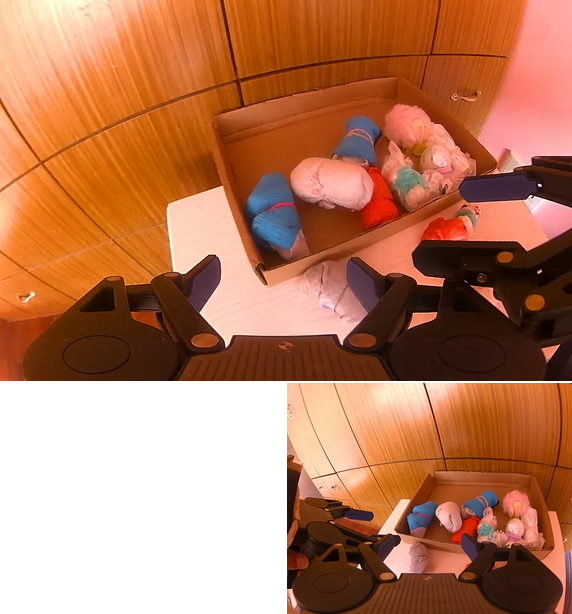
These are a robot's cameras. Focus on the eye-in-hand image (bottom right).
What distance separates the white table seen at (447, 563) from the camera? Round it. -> approximately 9 in
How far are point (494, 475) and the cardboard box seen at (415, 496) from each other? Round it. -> approximately 8 in
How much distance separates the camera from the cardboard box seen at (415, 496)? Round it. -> approximately 13 in
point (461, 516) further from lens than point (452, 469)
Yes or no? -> no
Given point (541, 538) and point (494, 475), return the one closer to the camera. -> point (541, 538)
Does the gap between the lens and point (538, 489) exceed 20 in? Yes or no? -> no
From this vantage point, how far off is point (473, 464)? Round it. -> approximately 13 in
